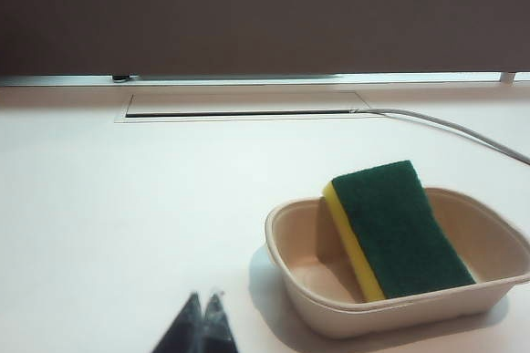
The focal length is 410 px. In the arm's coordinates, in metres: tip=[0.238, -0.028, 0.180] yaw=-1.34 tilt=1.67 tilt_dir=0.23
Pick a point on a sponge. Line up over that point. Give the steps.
Sponge: at (400, 254)
Spot straight below the gripper: below the image
Error right in the image ≈ 0.118 m
Error up in the image ≈ 0.162 m
Image right, in the arm's axes = (cos(yaw), sin(yaw)) = (cos(-1.34), sin(-1.34)) = (0.229, -0.973)
Image up, in the arm's axes = (-sin(yaw), cos(yaw)) = (0.973, 0.229)
Move = error right × image right + error up × image up = 0.118 × (0.229, -0.973) + 0.162 × (0.973, 0.229) = (0.185, -0.078) m
Goal = tip + move = (0.238, -0.028) + (0.185, -0.078) = (0.423, -0.106) m
Length of the move = √(0.185² + (-0.078)²) = 0.201 m
Lined up before moving (within 0.02 m)? 0.201 ≥ 0.02, so no
